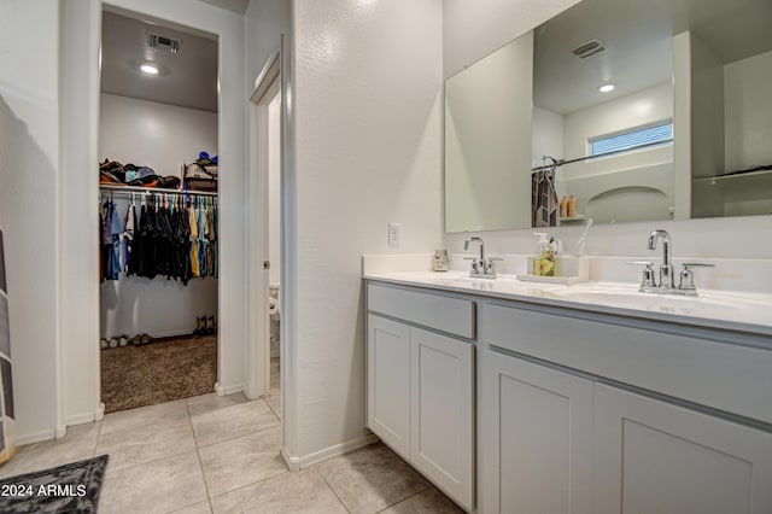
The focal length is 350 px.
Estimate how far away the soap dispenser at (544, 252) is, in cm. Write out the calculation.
Edge pixels: (545, 232), (543, 276)
Physical span ≈ 18.3 cm
Span in the image = √((545 − 543)² + (276 − 232)²) = 44 px
Distance from the camera = focal length × physical span ÷ span in the image = 350 × 18.3 ÷ 44 = 145.6 cm
